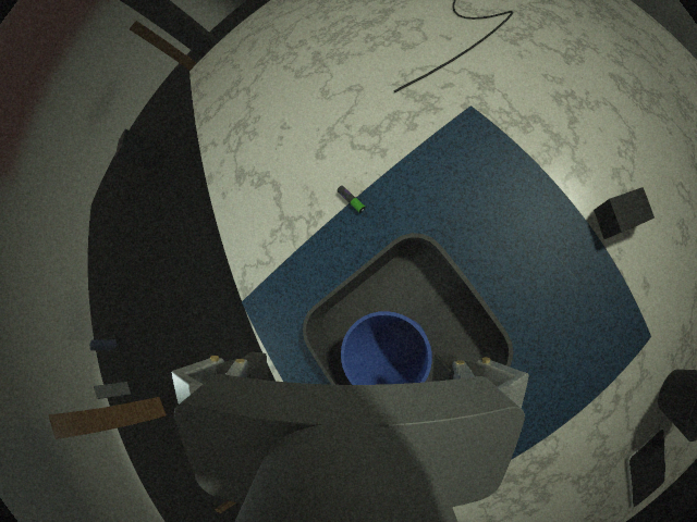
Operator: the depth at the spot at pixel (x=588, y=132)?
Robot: The spot at pixel (x=588, y=132) lies at roughly 0.21 m from the camera.
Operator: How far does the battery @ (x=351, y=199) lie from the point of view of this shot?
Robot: The camera is separated from the battery @ (x=351, y=199) by 0.31 m.
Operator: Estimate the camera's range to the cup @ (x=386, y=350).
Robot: The cup @ (x=386, y=350) has a depth from the camera of 0.27 m.
